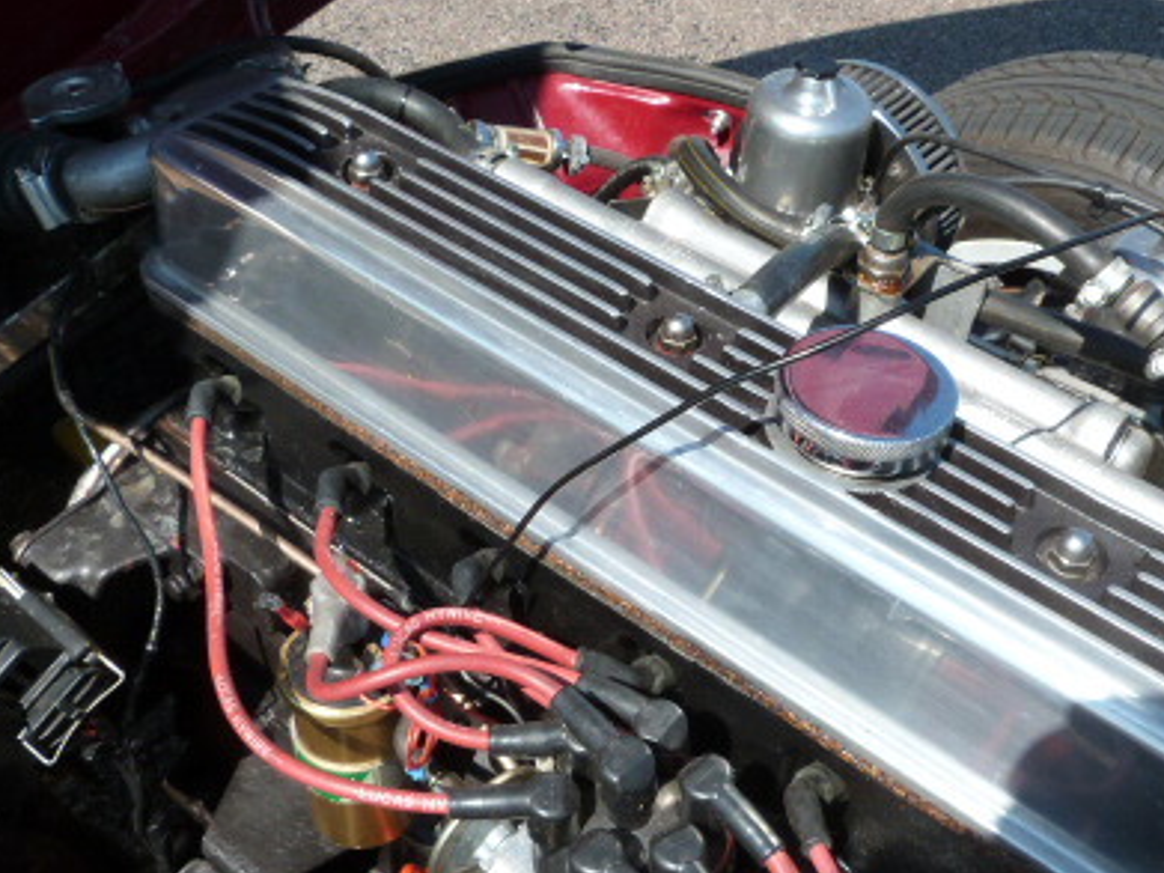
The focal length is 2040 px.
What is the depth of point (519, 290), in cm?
80.1
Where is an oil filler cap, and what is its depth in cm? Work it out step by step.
Pixel: (867, 403)
Opposite edges: (778, 388), (954, 418)
Span in the image = sqrt((954 - 778)**2 + (418 - 388)**2) = 179 px
True span ~ 6.4 cm
Distance from the camera = focal length * true span / span in the image = 2040 * 6.4 / 179 = 72.9 cm
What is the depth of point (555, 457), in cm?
76.7
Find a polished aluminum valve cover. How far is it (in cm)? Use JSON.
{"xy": [763, 537], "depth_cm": 72.7}
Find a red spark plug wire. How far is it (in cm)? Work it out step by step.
Pixel: (227, 677)
Opposite edges: (189, 424), (355, 802)
Span in the image = sqrt((355 - 189)**2 + (802 - 424)**2) = 413 px
True span ~ 15.4 cm
Distance from the camera = focal length * true span / span in the image = 2040 * 15.4 / 413 = 76.1 cm
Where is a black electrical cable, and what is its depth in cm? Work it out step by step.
Pixel: (796, 359)
Opposite edges: (492, 561), (1159, 216)
Span in the image = sqrt((1159 - 492)**2 + (561 - 216)**2) = 751 px
True span ~ 28.3 cm
Distance from the camera = focal length * true span / span in the image = 2040 * 28.3 / 751 = 76.9 cm
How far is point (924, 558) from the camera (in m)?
0.707
